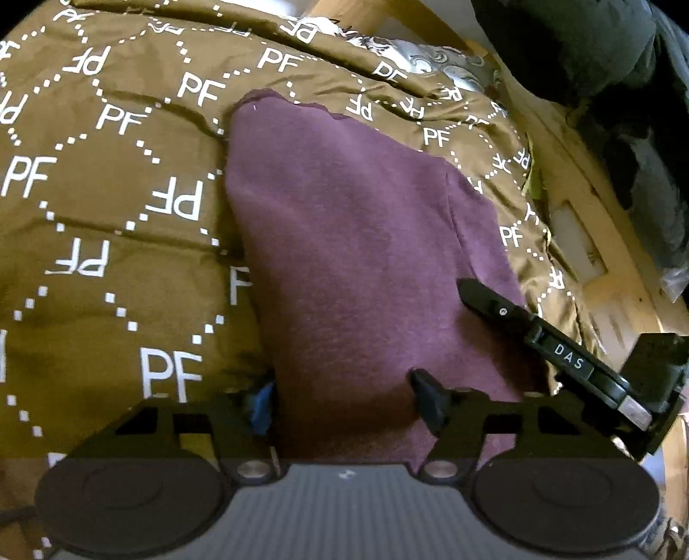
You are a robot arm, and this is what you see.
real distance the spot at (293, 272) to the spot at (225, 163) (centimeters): 9.1
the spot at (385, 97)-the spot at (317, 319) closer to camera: spot at (317, 319)
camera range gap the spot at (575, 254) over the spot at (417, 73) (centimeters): 10.3
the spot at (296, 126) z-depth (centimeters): 17.4
